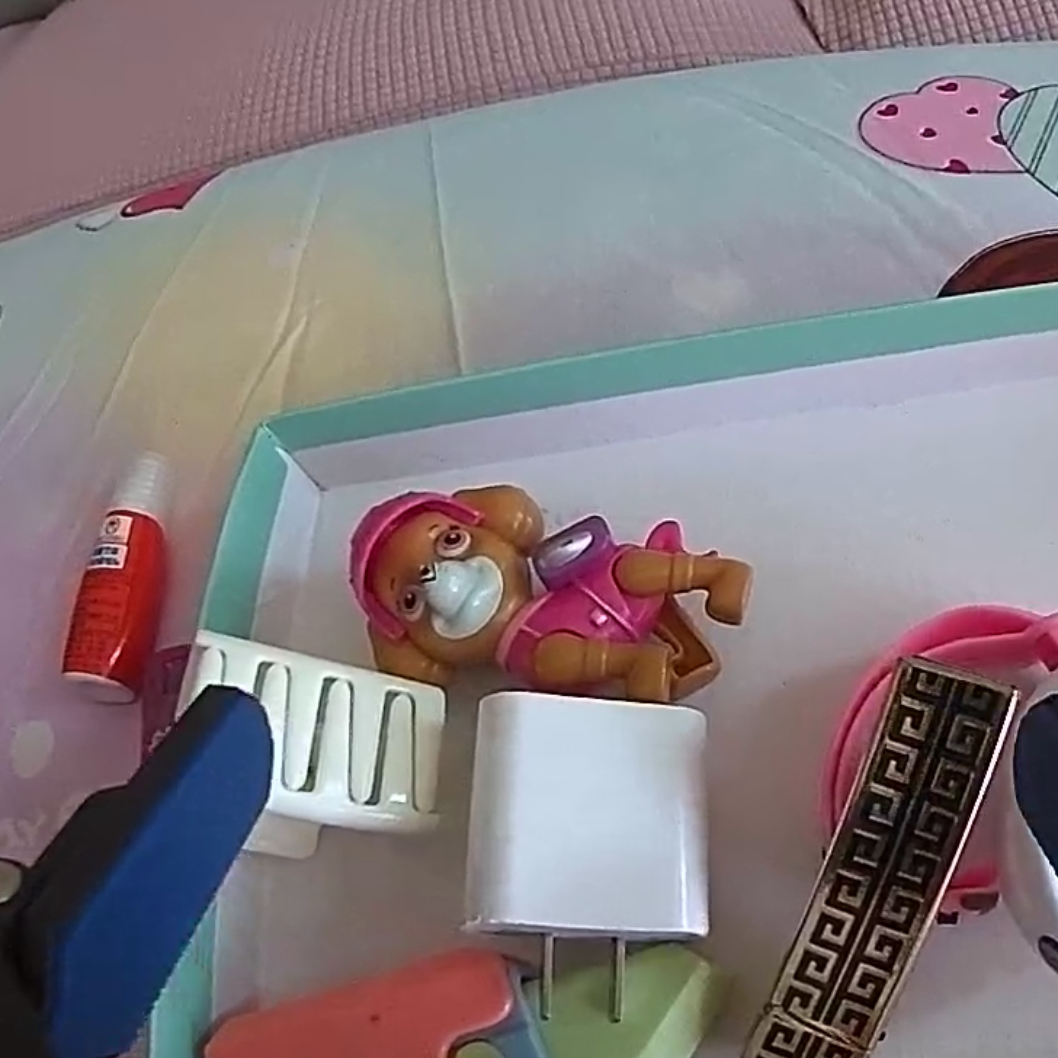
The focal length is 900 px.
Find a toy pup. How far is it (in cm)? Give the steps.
Location: (461, 577)
Edges: (350, 573), (744, 608)
Size in pixels = √((744 - 350)² + (608 - 573)²) = 396 px
Real size ≈ 8.0 cm
Depth = focal length × real size / size in pixels = 900 × 8.0 / 396 = 18.2 cm
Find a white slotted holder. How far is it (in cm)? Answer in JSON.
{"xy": [356, 736], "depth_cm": 15.4}
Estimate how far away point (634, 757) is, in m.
0.148
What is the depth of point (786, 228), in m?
0.262
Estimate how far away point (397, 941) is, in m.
0.161
